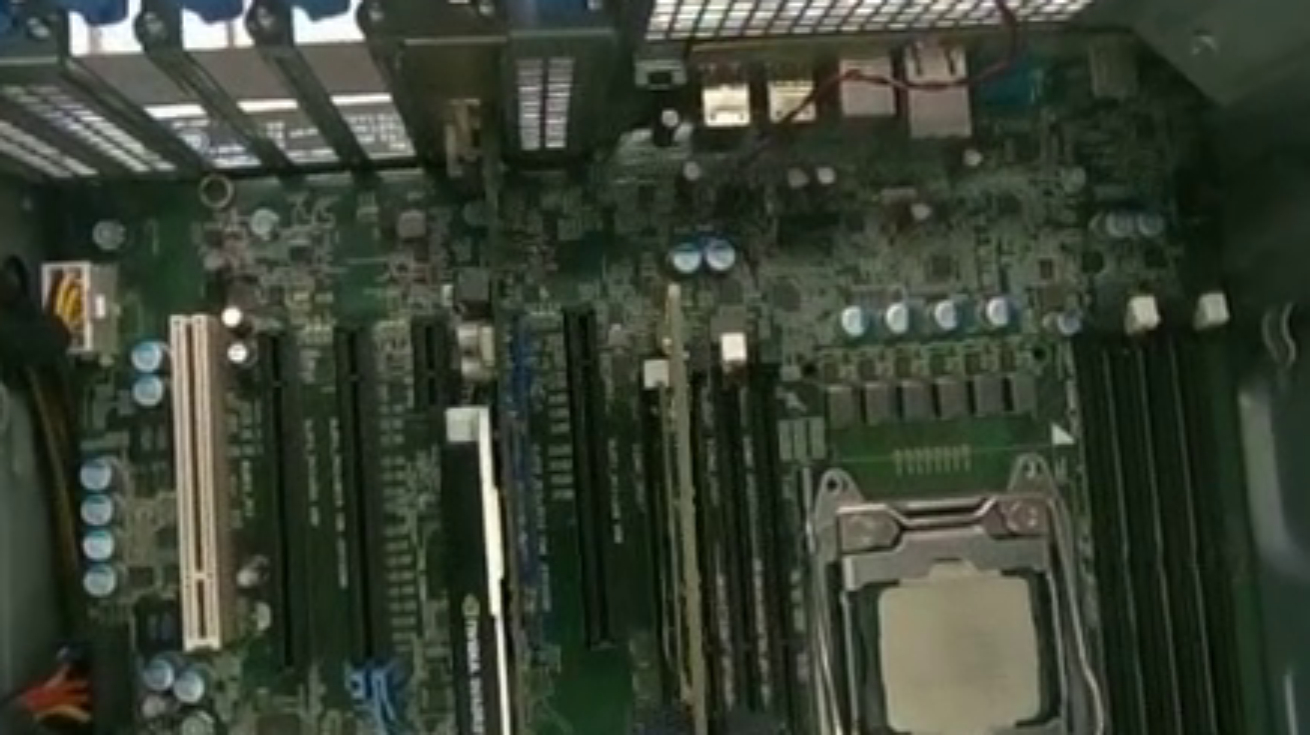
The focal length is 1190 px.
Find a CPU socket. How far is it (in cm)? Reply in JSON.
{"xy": [954, 688], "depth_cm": 31.9}
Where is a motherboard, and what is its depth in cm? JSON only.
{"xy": [774, 439], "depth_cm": 32.7}
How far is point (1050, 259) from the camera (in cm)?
34.0
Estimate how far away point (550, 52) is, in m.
0.233
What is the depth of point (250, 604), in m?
0.314
